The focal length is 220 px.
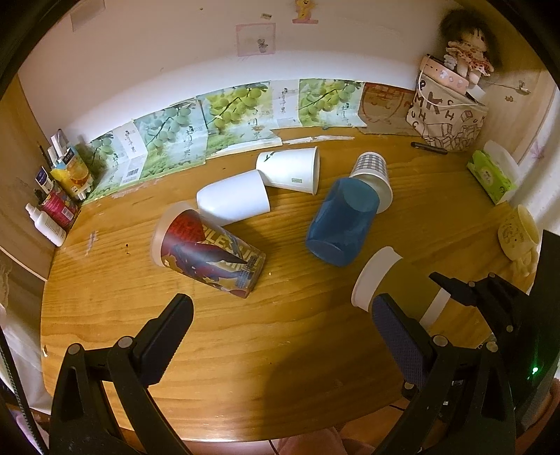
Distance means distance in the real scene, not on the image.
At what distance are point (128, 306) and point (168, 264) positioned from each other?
118 millimetres

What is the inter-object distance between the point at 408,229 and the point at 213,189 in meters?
0.29

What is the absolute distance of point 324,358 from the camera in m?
0.21

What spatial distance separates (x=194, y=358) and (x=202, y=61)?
1.562ft

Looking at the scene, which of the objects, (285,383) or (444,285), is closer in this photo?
(444,285)

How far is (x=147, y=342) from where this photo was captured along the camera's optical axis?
65 millimetres

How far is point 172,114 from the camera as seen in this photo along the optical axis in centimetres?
35.9

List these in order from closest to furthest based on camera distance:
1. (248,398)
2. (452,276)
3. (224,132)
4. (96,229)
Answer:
(248,398)
(452,276)
(96,229)
(224,132)

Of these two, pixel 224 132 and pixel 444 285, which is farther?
pixel 224 132

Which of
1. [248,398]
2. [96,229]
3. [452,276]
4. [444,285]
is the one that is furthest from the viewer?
[96,229]

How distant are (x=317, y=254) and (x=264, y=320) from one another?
0.10 meters

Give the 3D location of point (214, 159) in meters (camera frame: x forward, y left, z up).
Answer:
(0.382, 0.126, 0.142)

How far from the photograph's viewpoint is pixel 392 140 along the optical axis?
0.41 meters

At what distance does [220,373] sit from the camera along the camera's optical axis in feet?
0.65

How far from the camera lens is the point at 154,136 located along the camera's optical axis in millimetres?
389

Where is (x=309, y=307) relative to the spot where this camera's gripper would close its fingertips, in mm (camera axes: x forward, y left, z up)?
(109, -34, -51)

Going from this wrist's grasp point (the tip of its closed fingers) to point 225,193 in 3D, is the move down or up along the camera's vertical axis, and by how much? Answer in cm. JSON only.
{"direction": "up", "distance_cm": 8.6}

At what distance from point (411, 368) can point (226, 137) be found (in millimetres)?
473

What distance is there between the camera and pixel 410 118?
45.1cm

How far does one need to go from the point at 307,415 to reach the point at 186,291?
211 mm

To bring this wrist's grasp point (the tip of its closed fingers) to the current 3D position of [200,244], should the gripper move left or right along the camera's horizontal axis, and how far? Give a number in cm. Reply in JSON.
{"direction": "left", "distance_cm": 8.1}

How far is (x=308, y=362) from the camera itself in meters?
0.21

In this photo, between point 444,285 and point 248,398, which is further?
point 248,398

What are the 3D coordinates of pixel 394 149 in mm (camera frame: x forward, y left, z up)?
(393, -247, 182)

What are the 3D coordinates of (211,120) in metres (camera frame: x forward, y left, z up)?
(0.407, 0.151, 0.247)

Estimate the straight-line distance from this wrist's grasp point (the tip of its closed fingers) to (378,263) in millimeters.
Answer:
100

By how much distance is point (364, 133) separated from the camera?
418 mm
